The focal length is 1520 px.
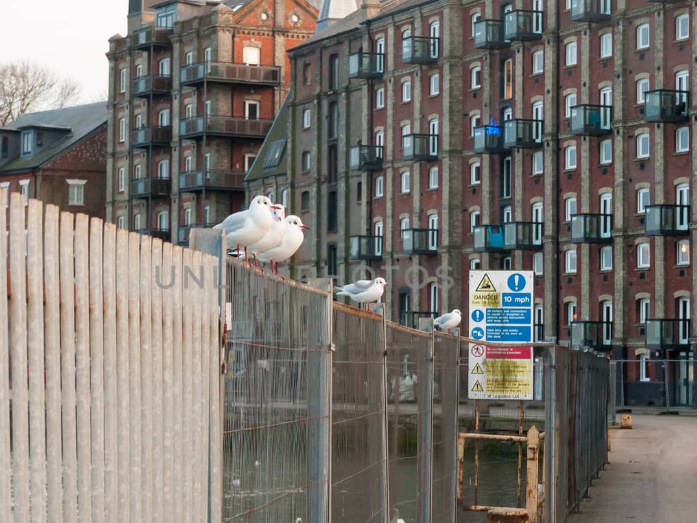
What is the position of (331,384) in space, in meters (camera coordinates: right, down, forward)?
(-0.08, 0.57, 7.08)

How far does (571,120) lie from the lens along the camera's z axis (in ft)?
226

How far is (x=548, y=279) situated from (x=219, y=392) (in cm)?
6649

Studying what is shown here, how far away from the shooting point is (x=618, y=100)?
66.8m

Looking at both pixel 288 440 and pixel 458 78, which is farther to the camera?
pixel 458 78

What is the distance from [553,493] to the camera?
15685 millimetres

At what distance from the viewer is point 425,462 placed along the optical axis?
431 inches

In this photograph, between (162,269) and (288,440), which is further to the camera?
(288,440)

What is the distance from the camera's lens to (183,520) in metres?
4.61

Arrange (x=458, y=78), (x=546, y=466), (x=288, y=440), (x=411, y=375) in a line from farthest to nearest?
(x=458, y=78) > (x=546, y=466) > (x=411, y=375) > (x=288, y=440)

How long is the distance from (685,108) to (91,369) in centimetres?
6172

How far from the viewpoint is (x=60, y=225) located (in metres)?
3.61

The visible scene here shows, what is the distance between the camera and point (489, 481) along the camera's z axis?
38.9 meters

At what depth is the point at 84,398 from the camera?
376 centimetres

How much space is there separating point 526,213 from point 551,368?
56.5m

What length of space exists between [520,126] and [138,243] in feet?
224

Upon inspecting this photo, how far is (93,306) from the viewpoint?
12.6ft

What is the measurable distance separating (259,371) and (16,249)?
215 centimetres

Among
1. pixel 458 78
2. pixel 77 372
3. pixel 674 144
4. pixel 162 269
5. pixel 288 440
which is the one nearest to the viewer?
pixel 77 372

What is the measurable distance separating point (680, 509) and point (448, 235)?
55.6 meters

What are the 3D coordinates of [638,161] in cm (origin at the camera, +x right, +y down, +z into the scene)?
(1241, -429, 6576)

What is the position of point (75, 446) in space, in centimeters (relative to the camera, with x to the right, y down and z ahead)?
(-67, 45, 370)

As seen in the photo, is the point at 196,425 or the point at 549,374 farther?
the point at 549,374
